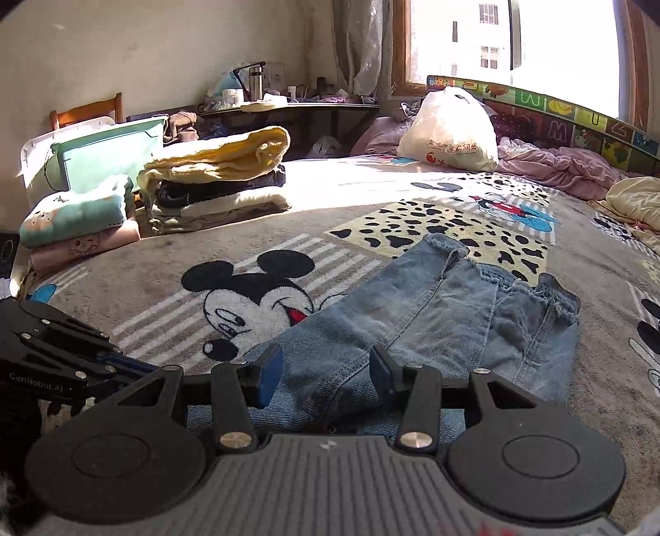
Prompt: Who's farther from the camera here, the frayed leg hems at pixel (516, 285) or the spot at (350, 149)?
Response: The spot at (350, 149).

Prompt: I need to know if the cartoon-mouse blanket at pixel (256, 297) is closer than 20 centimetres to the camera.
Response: No.

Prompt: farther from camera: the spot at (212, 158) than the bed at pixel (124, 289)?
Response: Yes.

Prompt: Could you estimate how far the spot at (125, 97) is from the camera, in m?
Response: 1.134 metres.

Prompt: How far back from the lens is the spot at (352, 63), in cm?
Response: 156.3 centimetres.

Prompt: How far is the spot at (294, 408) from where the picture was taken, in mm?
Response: 173 millimetres.

